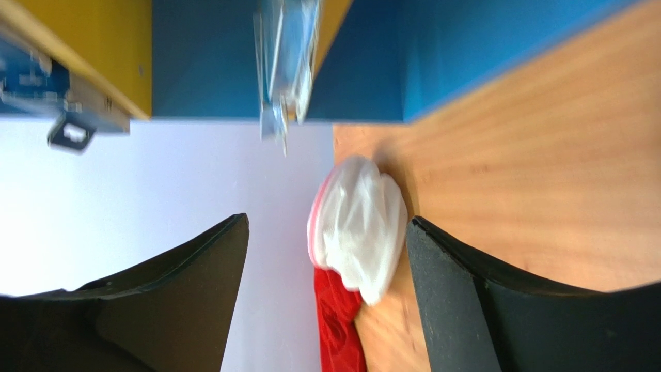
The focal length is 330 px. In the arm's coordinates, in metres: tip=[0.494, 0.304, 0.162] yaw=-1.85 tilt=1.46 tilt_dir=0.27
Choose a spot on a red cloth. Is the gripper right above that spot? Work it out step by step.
Red cloth: pixel (338, 301)
Spot straight below the gripper: (583, 222)
Error right in the image ≈ -0.387 m
Error up in the image ≈ -0.116 m
Image right, in the arm's axes = (cos(yaw), sin(yaw)) = (cos(-1.85), sin(-1.85)) = (-0.276, -0.961)
Image up, in the arm's axes = (-sin(yaw), cos(yaw)) = (0.961, -0.276)
Move = error right × image right + error up × image up = -0.387 × (-0.276, -0.961) + (-0.116) × (0.961, -0.276) = (-0.005, 0.404) m
Goal = tip + move = (0.494, 0.304) + (-0.005, 0.404) = (0.489, 0.708) m
Length of the move = √((-0.005)² + 0.404²) = 0.404 m
Lined up (within 0.02 m)? 0.404 ≥ 0.02, so no
